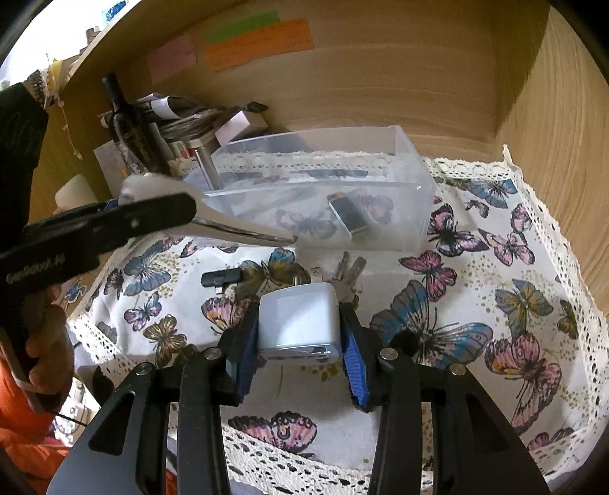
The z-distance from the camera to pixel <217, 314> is 19.2 centimeters.
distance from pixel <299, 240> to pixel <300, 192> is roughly 5.6 centimeters
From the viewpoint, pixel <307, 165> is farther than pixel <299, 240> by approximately 13.0 centimeters.
